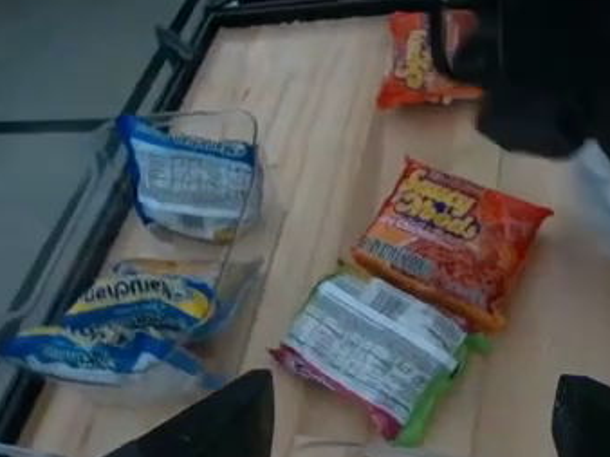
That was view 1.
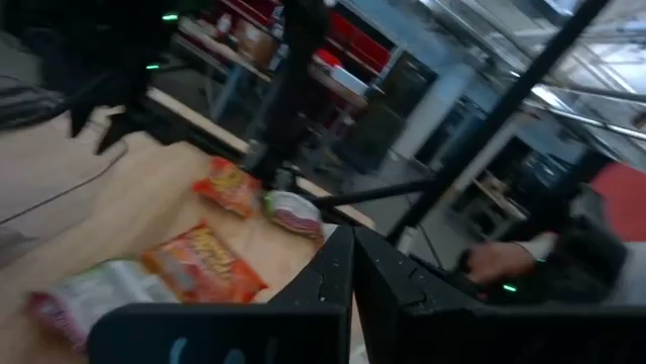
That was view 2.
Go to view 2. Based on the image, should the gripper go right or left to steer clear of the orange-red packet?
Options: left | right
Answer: right
